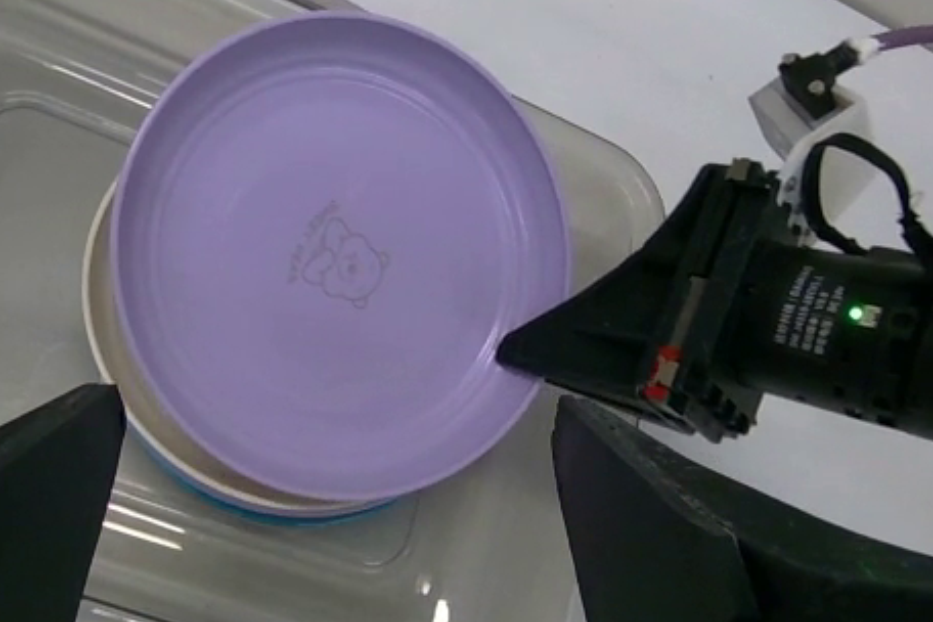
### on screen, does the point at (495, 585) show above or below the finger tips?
The point at (495, 585) appears below the finger tips in the picture.

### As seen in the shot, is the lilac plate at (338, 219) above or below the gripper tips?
The lilac plate at (338, 219) appears above the gripper tips in the shot.

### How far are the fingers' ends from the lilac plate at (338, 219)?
Around 0.202 meters, I'd say.

